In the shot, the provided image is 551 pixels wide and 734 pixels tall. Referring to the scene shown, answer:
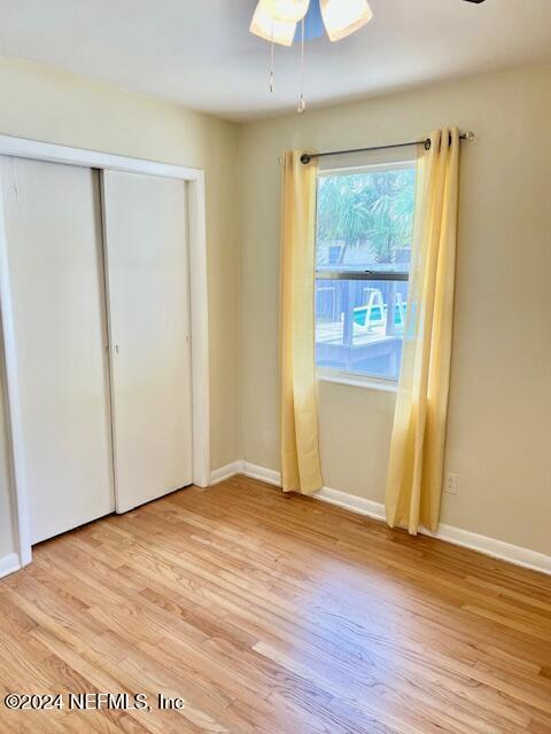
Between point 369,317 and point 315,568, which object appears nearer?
point 315,568

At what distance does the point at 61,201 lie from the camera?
2789 millimetres

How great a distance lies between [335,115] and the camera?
3139 millimetres

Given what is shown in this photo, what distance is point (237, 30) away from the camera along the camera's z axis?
2082 millimetres

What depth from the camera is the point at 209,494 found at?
11.9 feet

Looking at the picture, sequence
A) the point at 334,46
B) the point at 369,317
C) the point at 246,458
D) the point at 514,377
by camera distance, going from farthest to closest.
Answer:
the point at 246,458 → the point at 369,317 → the point at 514,377 → the point at 334,46

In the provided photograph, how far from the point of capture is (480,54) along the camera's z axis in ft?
7.59

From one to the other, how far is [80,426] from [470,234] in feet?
7.71

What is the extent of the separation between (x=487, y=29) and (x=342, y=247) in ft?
4.62

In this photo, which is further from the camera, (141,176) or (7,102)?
(141,176)

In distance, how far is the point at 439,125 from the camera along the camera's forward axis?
278cm

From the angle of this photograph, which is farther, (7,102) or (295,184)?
(295,184)

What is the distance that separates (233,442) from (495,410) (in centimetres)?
188

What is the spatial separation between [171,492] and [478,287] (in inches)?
91.6

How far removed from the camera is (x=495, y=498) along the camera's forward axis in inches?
112

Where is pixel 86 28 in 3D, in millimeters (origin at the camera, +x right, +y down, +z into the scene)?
(-738, -1326, 2084)

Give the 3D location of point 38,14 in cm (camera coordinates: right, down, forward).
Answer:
(-87, -130, 197)

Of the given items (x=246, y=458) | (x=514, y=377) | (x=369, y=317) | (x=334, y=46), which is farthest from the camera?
(x=246, y=458)

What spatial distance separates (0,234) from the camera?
2469 mm

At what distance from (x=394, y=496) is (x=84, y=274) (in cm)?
216

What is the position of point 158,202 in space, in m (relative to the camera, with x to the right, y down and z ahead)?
(-0.71, -1.00, 3.23)

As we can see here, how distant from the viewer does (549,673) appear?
204 centimetres

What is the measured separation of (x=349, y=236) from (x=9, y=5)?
200 centimetres
